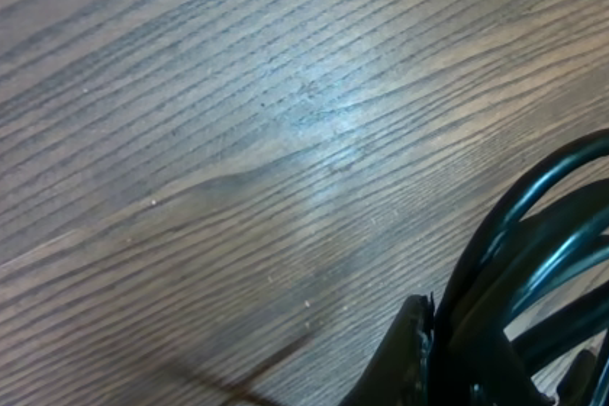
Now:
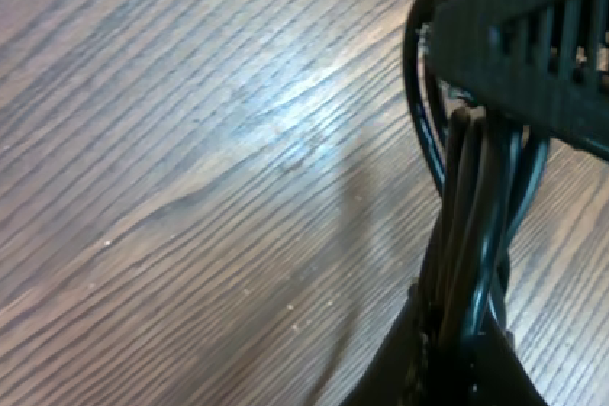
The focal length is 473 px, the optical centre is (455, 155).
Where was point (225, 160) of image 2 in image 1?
[280, 148]
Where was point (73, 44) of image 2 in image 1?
[169, 7]
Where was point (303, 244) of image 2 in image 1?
[334, 245]
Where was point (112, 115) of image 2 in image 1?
[187, 81]
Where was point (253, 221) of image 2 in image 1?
[292, 212]
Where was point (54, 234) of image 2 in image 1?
[107, 182]
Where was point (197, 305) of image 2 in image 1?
[221, 281]
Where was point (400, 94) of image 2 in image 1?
[456, 123]
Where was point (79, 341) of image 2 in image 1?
[104, 291]
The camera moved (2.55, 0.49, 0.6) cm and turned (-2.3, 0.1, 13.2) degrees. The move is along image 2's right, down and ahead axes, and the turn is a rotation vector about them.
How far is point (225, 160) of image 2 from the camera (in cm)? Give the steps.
In image 1: (280, 148)
Lens distortion: small
Corrected for the turn = (280, 148) rotated by (2.3, -0.1, -13.2) degrees = (280, 169)
Shift in x = 280 - 225 = 55 px
Pixels from centre = 280 - 455 = -175 px
Depth = (focal length · move right - pixels from centre · move ahead) / shift = (473 · 2.55 - (-175) · 0.6) / 55 = (1206.15 - (-105)) / 55 = 1311.15 / 55 = 23.8 cm
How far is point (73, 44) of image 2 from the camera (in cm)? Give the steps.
In image 1: (169, 7)
Lens distortion: too large to triangulate
Estimated depth ≈ 21.8 cm
